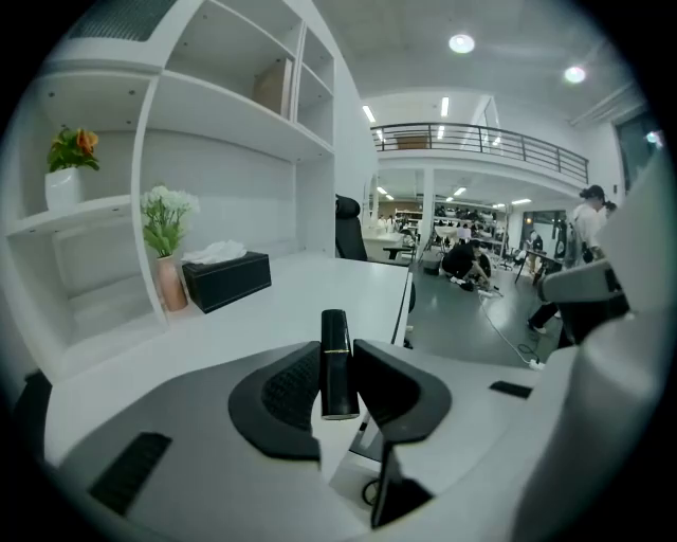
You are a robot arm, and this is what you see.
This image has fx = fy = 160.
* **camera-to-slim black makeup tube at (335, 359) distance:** 10 cm
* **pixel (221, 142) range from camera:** 41 cm
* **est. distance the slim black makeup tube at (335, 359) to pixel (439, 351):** 140 cm
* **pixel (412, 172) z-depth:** 368 cm
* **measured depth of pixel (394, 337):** 27 cm
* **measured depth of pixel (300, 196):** 79 cm
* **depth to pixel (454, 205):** 370 cm
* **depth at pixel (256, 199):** 61 cm
